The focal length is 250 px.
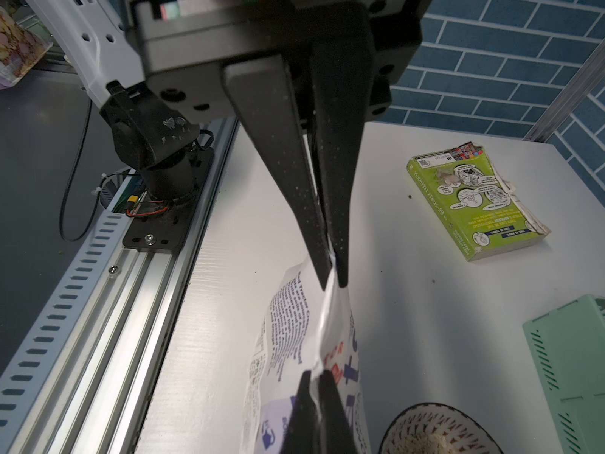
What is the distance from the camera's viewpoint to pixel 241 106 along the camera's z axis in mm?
77

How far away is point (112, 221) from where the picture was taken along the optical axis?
357 millimetres

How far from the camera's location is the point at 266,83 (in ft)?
0.242

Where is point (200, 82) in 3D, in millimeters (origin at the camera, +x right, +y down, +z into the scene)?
(-30, -40, 77)

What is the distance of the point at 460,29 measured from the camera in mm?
495

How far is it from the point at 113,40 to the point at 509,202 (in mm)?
550

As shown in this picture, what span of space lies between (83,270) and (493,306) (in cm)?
52.6

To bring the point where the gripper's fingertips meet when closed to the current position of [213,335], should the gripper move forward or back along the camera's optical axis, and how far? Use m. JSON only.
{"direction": "forward", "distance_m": 0.192}

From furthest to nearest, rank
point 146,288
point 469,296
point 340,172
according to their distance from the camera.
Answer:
point 469,296, point 146,288, point 340,172

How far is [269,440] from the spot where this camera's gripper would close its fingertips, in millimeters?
27

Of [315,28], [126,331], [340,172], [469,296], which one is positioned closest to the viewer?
[315,28]

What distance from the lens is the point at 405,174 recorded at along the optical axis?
47.9cm

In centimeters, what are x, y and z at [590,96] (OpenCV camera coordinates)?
(61.9, -26.2, 53.4)

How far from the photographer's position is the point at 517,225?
0.380 meters

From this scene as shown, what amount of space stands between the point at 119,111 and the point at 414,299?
0.390 metres

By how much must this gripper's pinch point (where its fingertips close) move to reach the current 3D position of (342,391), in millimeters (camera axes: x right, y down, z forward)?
(11, 4, 1)

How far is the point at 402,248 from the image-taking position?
37.7 cm

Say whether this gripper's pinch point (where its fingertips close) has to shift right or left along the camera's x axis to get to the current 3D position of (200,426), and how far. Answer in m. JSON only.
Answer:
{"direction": "left", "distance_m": 0.100}

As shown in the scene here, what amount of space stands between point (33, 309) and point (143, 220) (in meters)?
0.138

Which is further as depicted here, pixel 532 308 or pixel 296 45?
pixel 532 308

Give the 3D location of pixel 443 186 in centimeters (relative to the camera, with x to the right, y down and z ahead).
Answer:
(23.8, -6.2, 42.3)

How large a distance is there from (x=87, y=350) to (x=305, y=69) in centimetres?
33.4

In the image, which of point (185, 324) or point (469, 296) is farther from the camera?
point (469, 296)

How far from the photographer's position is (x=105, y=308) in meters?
0.291

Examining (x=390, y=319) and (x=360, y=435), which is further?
(x=390, y=319)

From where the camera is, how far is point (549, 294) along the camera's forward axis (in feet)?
1.153

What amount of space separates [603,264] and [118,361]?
27.41 inches
